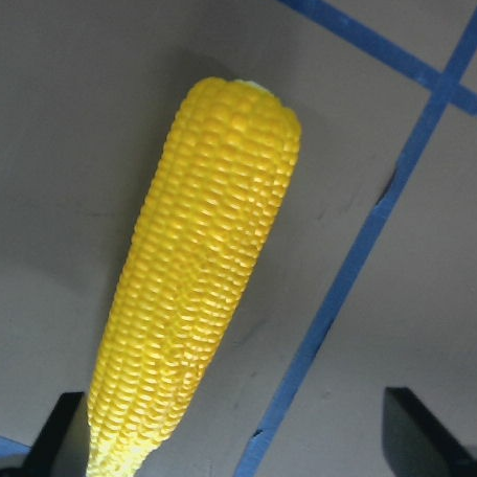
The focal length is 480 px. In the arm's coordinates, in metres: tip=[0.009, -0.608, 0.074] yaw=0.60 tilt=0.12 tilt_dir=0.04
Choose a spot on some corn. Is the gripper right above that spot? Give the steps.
Corn: at (222, 179)
Spot straight below the gripper: (215, 358)
Error right in the picture ≈ 0.000 m
Error up in the picture ≈ 0.071 m
Picture right, in the arm's axes = (cos(yaw), sin(yaw)) = (cos(0.60), sin(0.60)) = (0.825, 0.565)
Picture up, in the arm's axes = (-sin(yaw), cos(yaw)) = (-0.565, 0.825)
Move = error right × picture right + error up × picture up = 0.000 × (0.825, 0.565) + 0.071 × (-0.565, 0.825) = (-0.040, 0.059) m
New position = tip + move = (0.009, -0.608) + (-0.040, 0.059) = (-0.031, -0.549) m
Length of the move = √((-0.040)² + 0.059²) = 0.071 m
Lined up (within 0.02 m)? 0.071 ≥ 0.02, so no
